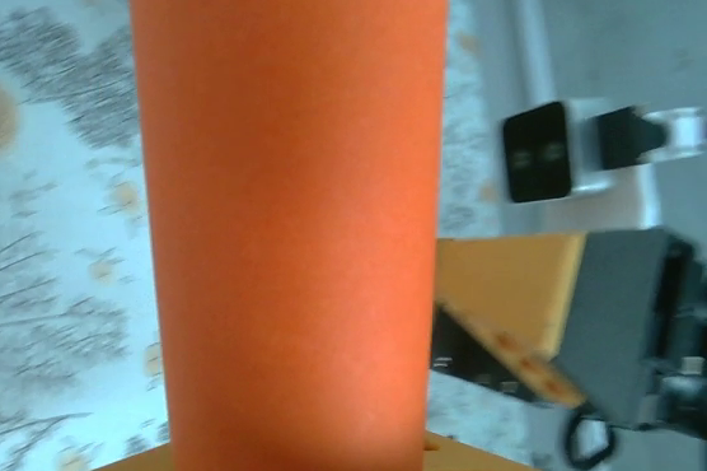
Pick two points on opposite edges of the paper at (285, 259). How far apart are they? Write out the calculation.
Real size ≈ 2.7 cm
Endpoints: (154, 259), (432, 259)
Size in pixels = 432 − 154 = 278 px
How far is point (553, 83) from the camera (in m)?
0.679
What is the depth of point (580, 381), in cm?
13.5
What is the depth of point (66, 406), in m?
0.227
